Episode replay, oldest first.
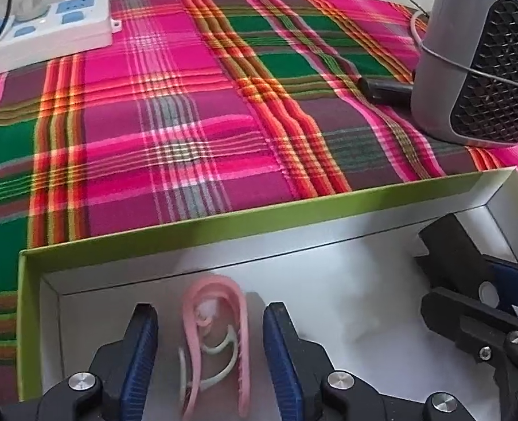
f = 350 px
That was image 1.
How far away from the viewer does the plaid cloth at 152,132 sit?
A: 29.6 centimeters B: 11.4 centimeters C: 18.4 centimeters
C
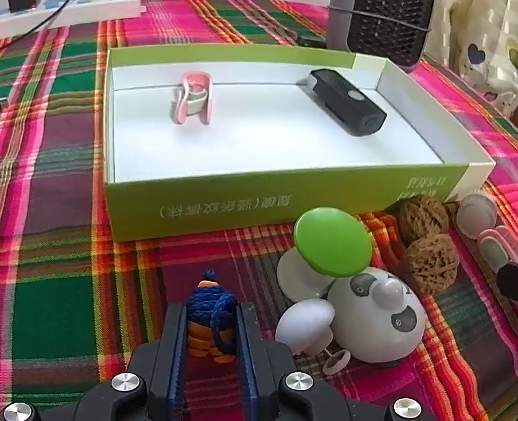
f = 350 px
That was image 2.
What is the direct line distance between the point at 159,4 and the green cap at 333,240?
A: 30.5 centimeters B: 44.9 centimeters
B
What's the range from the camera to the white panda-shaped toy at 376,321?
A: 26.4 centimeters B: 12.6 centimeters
B
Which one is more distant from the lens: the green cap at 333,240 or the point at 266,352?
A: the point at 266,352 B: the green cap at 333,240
B
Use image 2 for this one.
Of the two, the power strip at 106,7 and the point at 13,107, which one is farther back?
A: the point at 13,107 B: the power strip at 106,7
B
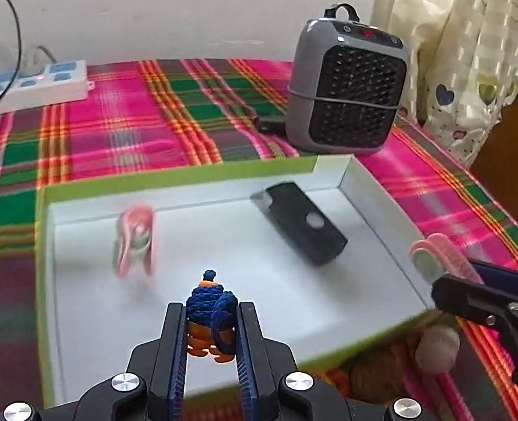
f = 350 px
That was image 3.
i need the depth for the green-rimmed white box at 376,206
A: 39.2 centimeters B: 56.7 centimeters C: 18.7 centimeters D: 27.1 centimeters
D
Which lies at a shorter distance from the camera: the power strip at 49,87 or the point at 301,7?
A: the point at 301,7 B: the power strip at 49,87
B
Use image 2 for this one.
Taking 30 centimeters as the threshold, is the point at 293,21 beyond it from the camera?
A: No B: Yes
B
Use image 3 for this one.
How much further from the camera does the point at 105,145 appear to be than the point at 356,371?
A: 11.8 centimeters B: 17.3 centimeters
A
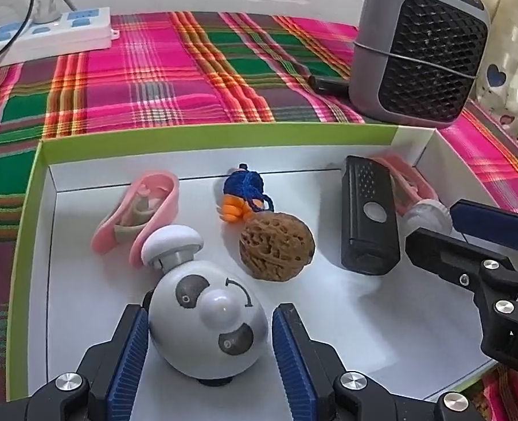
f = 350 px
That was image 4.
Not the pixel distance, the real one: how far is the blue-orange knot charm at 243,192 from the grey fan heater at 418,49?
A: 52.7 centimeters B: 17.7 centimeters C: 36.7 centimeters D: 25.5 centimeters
B
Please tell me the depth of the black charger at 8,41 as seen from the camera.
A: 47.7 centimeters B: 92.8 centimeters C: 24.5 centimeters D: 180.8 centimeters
C
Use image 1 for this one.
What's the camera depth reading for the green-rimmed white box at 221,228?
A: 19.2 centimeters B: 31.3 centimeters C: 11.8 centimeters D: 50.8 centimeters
C
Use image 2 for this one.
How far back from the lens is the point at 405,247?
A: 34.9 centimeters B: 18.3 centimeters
B
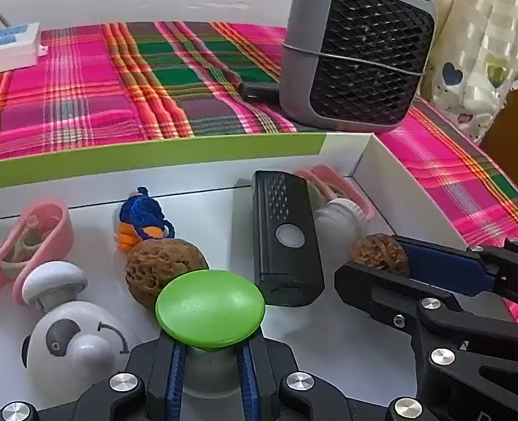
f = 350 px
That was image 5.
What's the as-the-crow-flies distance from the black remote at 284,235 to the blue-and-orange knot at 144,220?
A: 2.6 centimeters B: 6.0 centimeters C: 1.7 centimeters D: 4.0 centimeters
B
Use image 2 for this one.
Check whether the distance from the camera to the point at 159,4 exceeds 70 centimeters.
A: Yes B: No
B
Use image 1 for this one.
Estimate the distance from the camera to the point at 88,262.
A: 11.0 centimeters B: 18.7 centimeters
A
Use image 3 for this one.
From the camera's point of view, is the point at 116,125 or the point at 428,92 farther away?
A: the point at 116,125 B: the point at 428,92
B
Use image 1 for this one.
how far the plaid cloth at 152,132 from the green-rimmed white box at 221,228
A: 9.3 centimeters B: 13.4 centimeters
A
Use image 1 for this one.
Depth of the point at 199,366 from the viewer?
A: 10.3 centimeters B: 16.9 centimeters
A
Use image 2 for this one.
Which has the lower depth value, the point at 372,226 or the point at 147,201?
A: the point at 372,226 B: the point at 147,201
B
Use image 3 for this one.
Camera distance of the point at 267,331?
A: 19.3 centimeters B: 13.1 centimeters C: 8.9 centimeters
A
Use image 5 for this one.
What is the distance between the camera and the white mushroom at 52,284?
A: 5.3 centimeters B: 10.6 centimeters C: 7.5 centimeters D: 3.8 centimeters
B
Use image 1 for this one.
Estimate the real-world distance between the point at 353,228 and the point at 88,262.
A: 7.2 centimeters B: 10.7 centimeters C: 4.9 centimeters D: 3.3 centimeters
B
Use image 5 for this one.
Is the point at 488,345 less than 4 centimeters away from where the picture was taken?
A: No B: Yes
A
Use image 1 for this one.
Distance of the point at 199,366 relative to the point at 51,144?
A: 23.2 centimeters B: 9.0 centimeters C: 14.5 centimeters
C
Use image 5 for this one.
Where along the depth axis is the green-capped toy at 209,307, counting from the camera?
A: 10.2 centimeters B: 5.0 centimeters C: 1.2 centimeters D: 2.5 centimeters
A
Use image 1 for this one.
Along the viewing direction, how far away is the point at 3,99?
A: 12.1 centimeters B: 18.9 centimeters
B
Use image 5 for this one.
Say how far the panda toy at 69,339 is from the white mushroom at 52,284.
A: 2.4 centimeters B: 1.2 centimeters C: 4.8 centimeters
A
